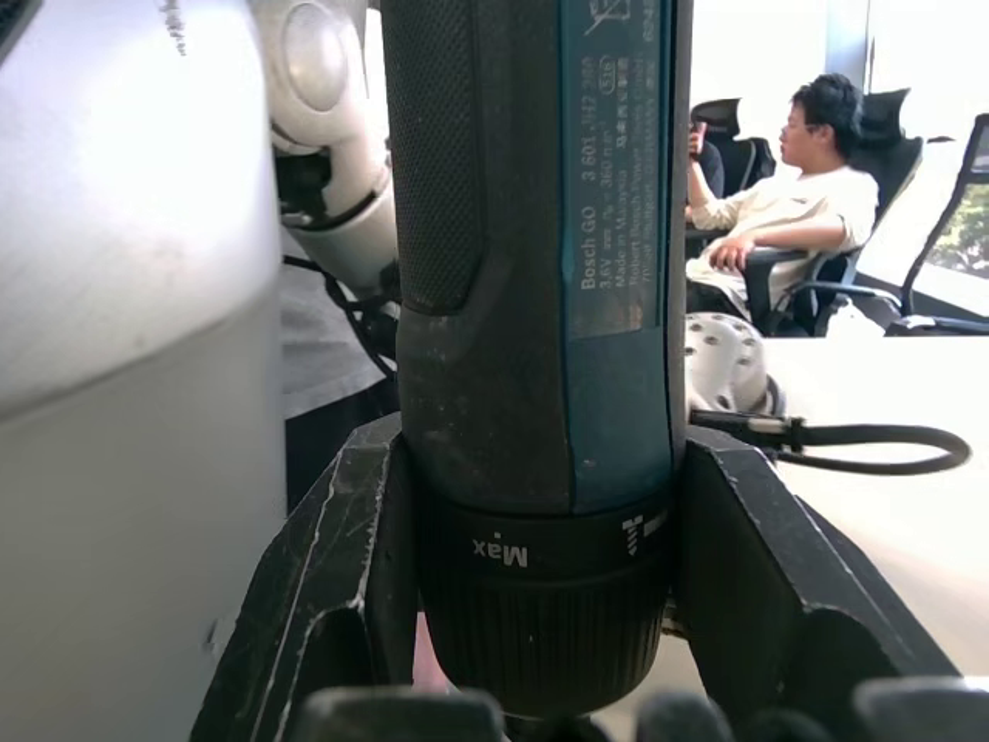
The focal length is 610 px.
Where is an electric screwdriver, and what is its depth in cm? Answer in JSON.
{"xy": [536, 112], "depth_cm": 6.1}
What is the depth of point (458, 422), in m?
0.073
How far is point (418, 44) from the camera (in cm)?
6.5
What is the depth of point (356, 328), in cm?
34.8
